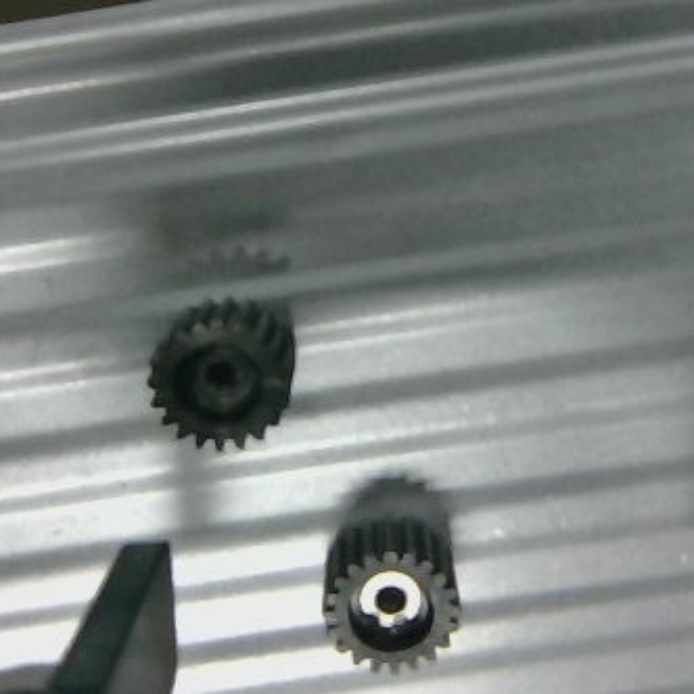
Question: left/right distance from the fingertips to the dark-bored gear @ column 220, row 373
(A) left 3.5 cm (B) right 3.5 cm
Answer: A

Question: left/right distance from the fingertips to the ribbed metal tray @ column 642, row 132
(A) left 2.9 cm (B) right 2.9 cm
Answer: B

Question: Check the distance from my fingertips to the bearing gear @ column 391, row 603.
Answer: 1.3 cm

